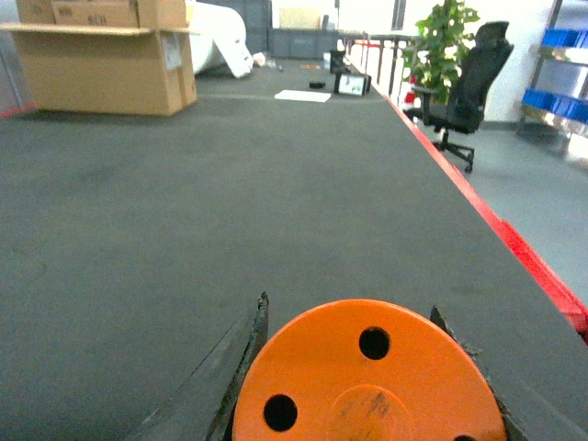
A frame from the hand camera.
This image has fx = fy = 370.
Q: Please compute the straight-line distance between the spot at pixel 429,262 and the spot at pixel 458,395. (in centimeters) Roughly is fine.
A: approximately 49 centimetres
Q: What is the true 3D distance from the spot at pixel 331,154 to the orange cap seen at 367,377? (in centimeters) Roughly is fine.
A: approximately 88 centimetres
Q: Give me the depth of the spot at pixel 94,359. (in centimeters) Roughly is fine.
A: approximately 36 centimetres
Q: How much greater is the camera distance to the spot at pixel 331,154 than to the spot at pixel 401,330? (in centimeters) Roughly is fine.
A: approximately 85 centimetres
